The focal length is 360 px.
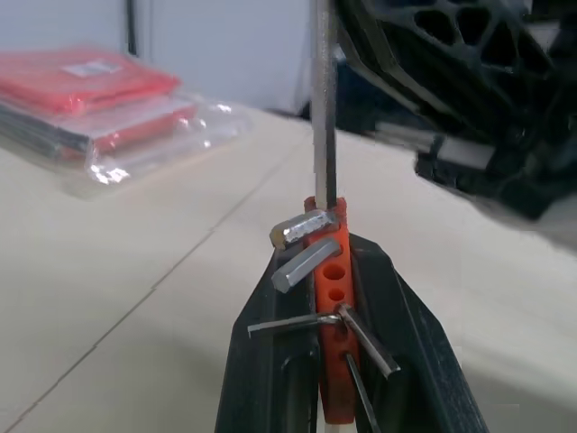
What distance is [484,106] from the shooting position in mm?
85

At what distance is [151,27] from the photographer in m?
0.876

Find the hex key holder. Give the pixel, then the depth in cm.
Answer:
[333,289], 7.0 cm

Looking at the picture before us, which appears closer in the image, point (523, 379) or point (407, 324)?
point (407, 324)

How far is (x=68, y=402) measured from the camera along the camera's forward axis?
166 millimetres

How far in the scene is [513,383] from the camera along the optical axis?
21.8 centimetres

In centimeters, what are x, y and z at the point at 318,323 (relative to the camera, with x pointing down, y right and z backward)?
(1.8, 0.5, -6.2)

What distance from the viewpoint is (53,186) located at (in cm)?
31.0

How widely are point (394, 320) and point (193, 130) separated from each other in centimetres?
40.1

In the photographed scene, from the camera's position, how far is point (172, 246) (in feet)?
0.898

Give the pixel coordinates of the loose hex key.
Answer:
(324, 108)

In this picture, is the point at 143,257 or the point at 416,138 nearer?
the point at 416,138

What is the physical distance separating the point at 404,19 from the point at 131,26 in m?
0.970

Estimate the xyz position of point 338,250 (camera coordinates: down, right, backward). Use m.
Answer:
(0.007, 0.010, -0.073)

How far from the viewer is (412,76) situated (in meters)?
0.074

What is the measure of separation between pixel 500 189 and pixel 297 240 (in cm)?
6.3

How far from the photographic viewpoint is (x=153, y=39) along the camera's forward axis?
893 mm

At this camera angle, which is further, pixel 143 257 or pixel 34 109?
pixel 34 109

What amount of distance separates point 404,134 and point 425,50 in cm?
5.7
